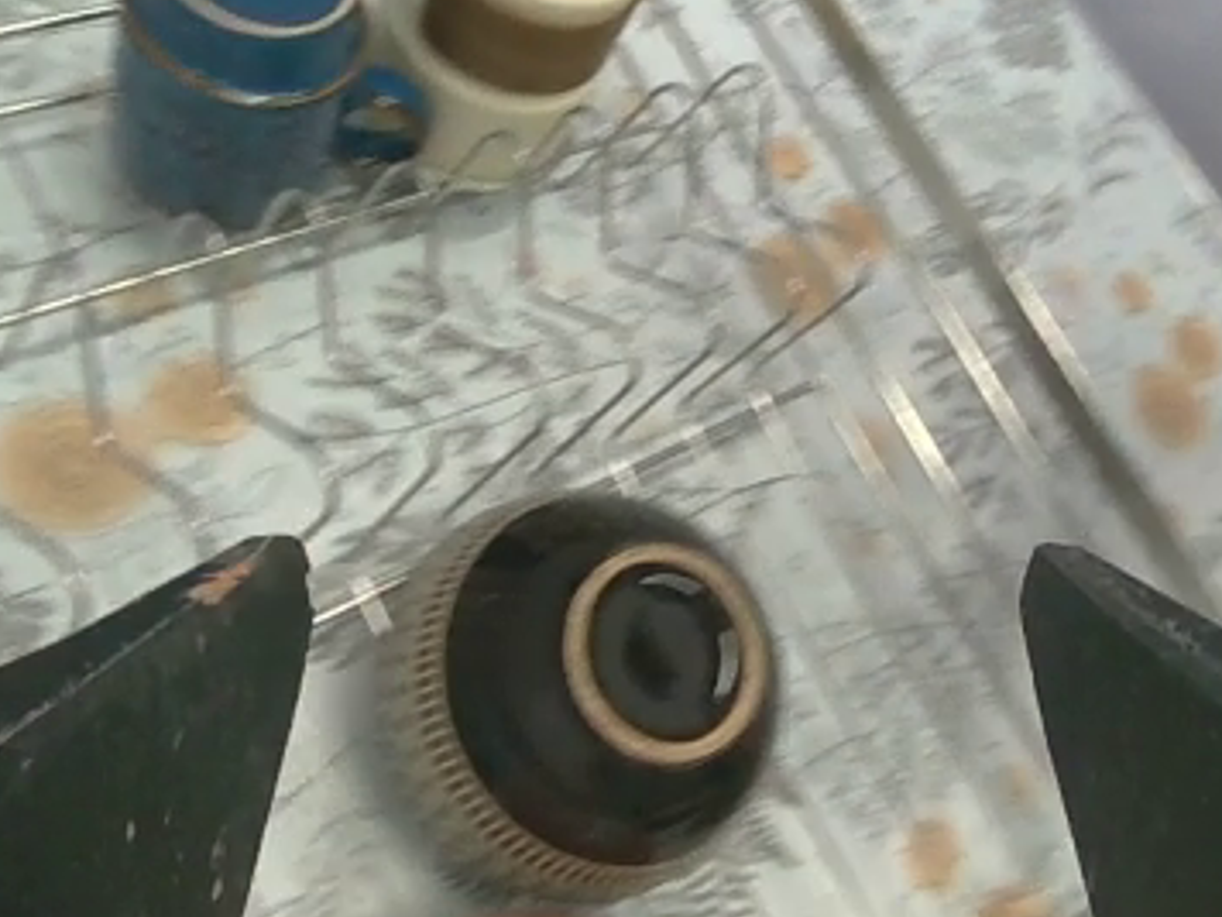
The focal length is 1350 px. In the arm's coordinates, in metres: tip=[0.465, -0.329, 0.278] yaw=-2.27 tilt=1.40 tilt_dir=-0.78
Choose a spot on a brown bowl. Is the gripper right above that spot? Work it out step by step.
Brown bowl: pixel (595, 692)
Spot straight below the gripper: (238, 895)
Offset right in the picture ≈ 0.060 m
Offset up in the picture ≈ 0.039 m
Picture right, in the arm's axes = (cos(yaw), sin(yaw)) = (cos(-2.27), sin(-2.27)) = (-0.644, -0.765)
Picture up, in the arm's axes = (-sin(yaw), cos(yaw)) = (0.765, -0.644)
Move = offset right * picture right + offset up * picture up = 0.060 * (-0.644, -0.765) + 0.039 * (0.765, -0.644) = (-0.009, -0.071) m
Target = tip + move = (0.465, -0.329) + (-0.009, -0.071) = (0.456, -0.400) m
Distance to move = sqrt((-0.009)^2 + (-0.071)^2) = 0.072 m
Lined up (within 0.02 m)? 0.072 >= 0.02, so no
